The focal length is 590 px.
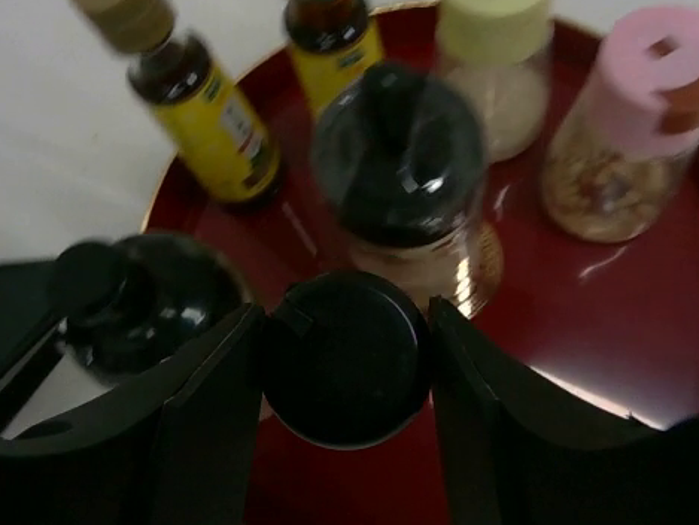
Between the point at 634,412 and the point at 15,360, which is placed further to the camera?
the point at 634,412

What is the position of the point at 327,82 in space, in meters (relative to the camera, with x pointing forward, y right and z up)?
(0.246, -0.009, 0.076)

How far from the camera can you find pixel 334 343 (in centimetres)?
13.7

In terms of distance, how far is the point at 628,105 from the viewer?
0.658 feet

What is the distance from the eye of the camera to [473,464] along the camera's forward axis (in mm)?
90

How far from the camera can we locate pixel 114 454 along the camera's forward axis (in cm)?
6.3

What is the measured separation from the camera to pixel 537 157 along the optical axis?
1.022 feet

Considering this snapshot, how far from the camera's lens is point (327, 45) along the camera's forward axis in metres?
0.229

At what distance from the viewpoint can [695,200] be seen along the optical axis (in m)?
0.287

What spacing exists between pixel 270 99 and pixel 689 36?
22.3 centimetres

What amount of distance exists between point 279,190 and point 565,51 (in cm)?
17.7

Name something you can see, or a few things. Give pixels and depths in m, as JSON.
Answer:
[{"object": "cream yellow-lidded bottle", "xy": [498, 26], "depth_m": 0.222}, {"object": "pink-lidded bottle", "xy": [632, 117], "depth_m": 0.204}, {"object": "black-capped bottle", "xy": [342, 357], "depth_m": 0.136}]

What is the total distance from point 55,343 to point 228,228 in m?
0.103

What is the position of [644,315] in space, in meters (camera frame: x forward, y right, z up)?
(0.274, 0.140, -0.025)

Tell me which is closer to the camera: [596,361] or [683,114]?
[683,114]

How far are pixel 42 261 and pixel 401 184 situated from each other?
5.30 inches

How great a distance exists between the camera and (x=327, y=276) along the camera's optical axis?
14.3 centimetres

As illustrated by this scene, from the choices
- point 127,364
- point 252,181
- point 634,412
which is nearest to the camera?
point 127,364
